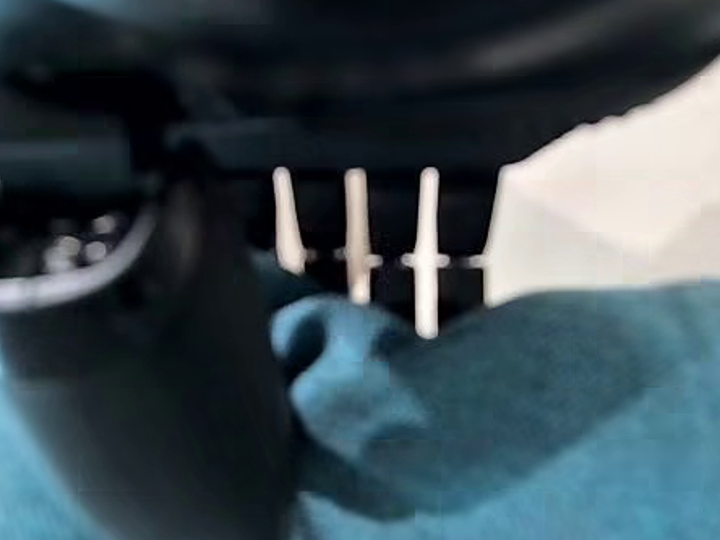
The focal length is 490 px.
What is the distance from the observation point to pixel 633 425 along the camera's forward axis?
0.090 meters

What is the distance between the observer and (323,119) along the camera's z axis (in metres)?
0.062

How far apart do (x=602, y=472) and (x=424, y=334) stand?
4.2 cm

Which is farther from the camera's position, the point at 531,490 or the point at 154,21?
the point at 531,490

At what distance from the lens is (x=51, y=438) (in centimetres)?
6.3

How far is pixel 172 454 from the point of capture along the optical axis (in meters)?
0.068

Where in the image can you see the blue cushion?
(599, 467)

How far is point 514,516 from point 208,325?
6.7cm

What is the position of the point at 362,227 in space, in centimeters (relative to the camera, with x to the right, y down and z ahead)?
(0.1, -1.0, 11.6)

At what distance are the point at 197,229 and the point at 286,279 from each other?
0.177ft

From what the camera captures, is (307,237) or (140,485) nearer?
(140,485)

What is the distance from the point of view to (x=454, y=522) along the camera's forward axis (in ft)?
0.298

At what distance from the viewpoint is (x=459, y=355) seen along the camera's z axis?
98mm

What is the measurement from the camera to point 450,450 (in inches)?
3.60

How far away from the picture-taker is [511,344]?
9.7cm

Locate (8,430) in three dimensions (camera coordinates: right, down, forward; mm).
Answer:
(-65, 30, 94)

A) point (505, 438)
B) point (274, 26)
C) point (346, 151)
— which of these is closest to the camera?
point (274, 26)

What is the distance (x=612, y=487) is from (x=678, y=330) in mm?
34
